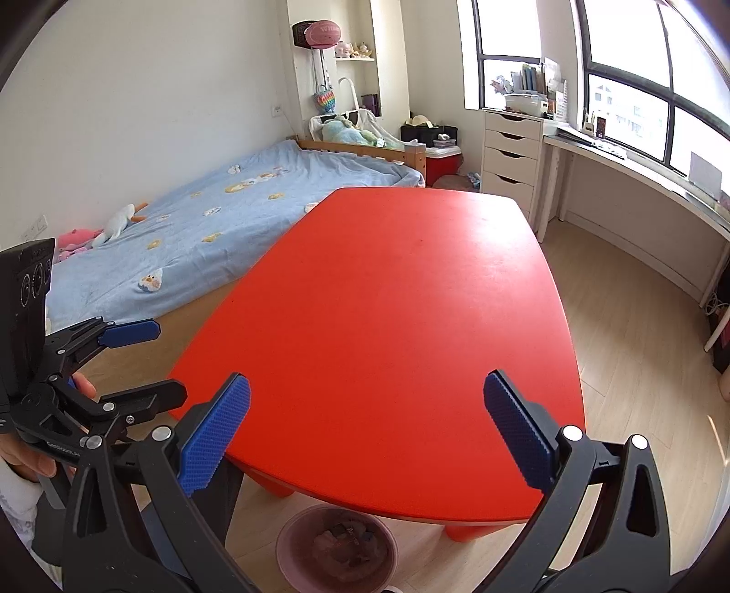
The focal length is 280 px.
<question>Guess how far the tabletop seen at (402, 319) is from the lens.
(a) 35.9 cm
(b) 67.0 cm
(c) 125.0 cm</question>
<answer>a</answer>
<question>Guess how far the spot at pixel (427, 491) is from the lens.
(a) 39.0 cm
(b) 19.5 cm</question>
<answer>b</answer>
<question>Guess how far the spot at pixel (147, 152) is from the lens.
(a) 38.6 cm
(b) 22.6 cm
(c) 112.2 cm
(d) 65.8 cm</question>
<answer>c</answer>
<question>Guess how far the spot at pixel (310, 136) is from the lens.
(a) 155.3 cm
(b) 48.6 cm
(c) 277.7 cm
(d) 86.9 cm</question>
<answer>a</answer>
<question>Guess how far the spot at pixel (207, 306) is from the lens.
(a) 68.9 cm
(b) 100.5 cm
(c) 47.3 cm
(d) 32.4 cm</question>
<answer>a</answer>
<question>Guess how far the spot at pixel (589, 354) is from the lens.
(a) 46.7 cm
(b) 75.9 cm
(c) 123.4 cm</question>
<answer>b</answer>
